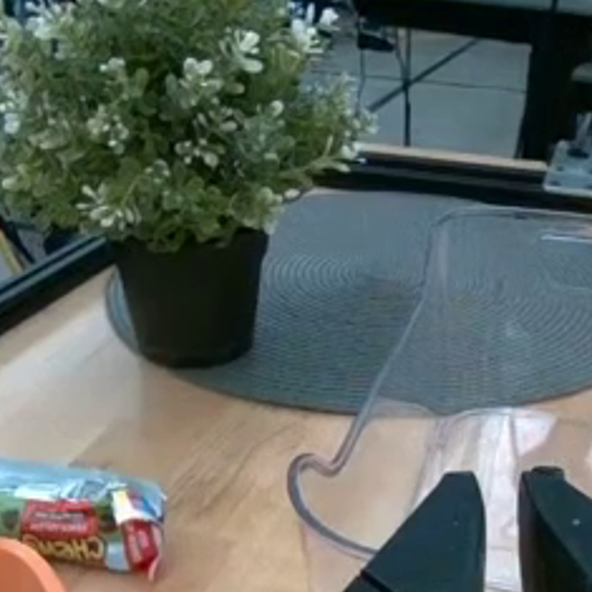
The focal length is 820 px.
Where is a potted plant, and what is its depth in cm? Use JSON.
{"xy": [167, 122], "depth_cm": 36.4}
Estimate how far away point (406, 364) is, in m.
0.484
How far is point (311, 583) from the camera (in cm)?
32.5
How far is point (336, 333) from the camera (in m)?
0.513
